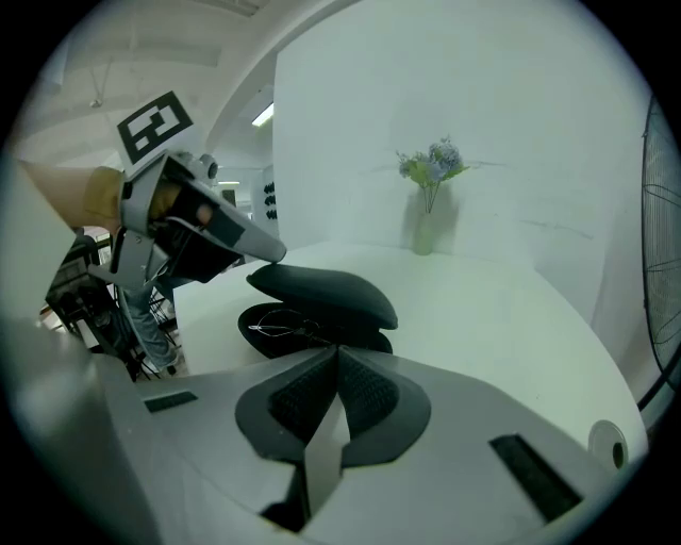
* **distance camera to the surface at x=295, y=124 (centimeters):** 66
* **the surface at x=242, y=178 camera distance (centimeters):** 379
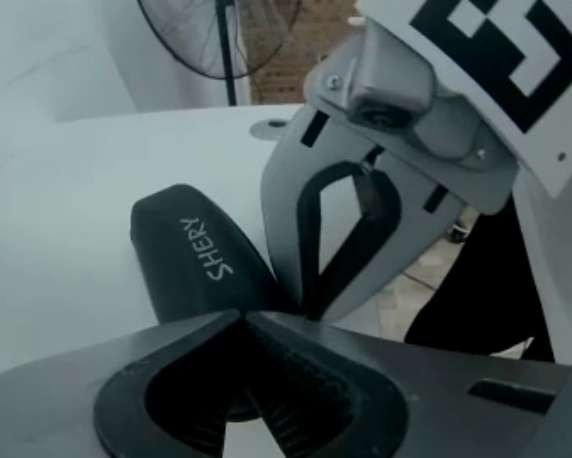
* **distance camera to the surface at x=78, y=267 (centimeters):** 19
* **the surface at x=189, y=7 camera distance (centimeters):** 61
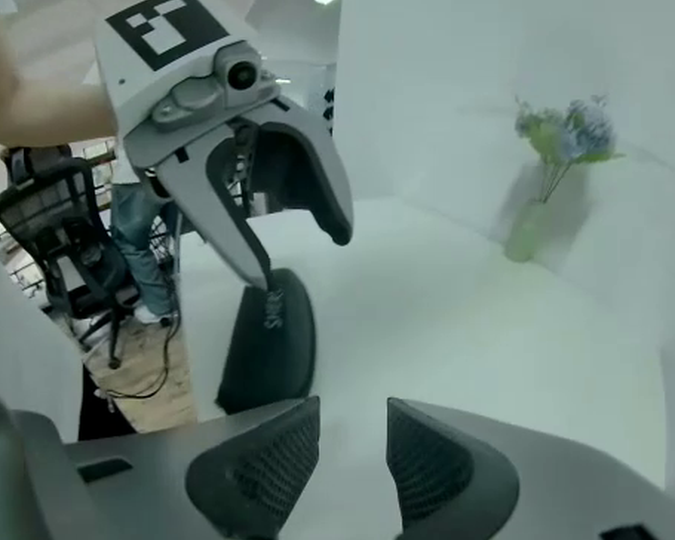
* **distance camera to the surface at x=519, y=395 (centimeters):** 15
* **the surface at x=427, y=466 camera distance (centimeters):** 6
